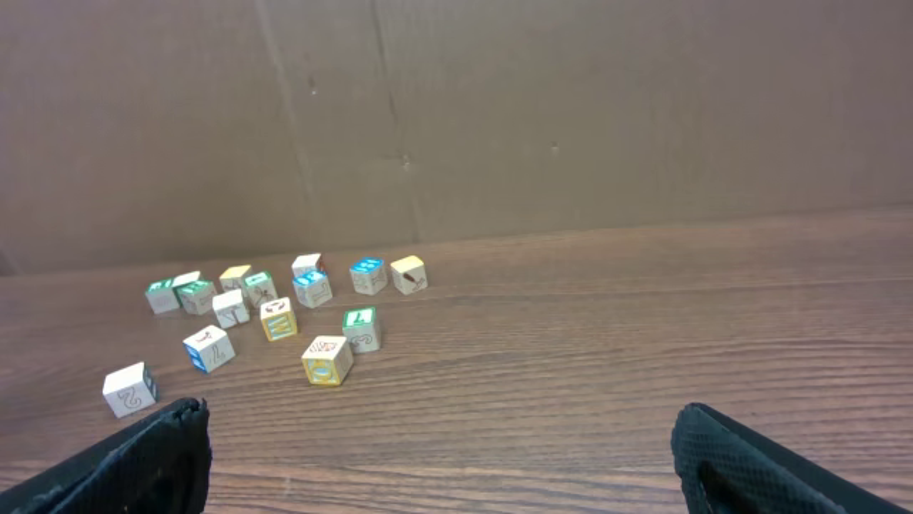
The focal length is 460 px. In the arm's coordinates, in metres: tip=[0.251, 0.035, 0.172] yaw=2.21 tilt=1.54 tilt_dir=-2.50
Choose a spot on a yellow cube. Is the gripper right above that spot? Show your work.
Yellow cube: at (277, 314)
Where the gripper would land: below the image
Offset right in the image ≈ -0.205 m
Offset up in the image ≈ 0.324 m
Image right, in the arm's axes = (cos(yaw), sin(yaw)) = (cos(2.21), sin(2.21)) = (-0.597, 0.803)
Image up, in the arm's axes = (-sin(yaw), cos(yaw)) = (-0.803, -0.597)
Move = offset right * image right + offset up * image up = -0.205 * (-0.597, 0.803) + 0.324 * (-0.803, -0.597) = (-0.138, -0.358) m
Goal = tip + move = (0.251, 0.035) + (-0.138, -0.358) = (0.113, -0.323) m
Length of the move = sqrt((-0.138)^2 + (-0.358)^2) = 0.384 m
Lined up (within 0.02 m)? 0.384 >= 0.02, so no
